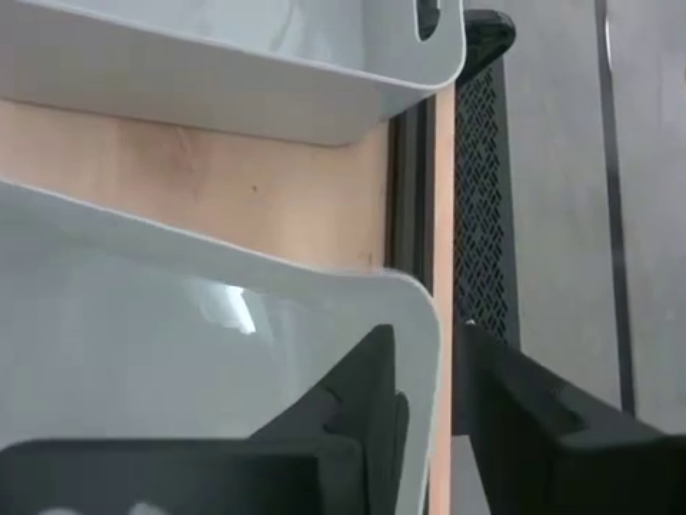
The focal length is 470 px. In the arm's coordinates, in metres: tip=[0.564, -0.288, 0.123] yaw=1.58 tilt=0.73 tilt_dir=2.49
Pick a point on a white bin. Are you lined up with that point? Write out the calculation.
White bin: at (296, 70)
Going straight down, the gripper lands at: (271, 344)
Error right in the image ≈ -0.018 m (measured parallel to the ground, though from here the point appears right of the landing spot)
Error up in the image ≈ 0.094 m
Image right, in the arm's axes = (cos(yaw), sin(yaw)) = (cos(1.58), sin(1.58)) = (-0.009, 1.000)
Image up, in the arm's axes = (-sin(yaw), cos(yaw)) = (-1.000, -0.009)
Move = error right × image right + error up × image up = -0.018 × (-0.009, 1.000) + 0.094 × (-1.000, -0.009) = (-0.094, -0.019) m
Target = tip + move = (0.564, -0.288) + (-0.094, -0.019) = (0.470, -0.307) m
Length of the move = √((-0.094)² + (-0.019)²) = 0.096 m
Lined up (within 0.02 m)? 0.096 ≥ 0.02, so no
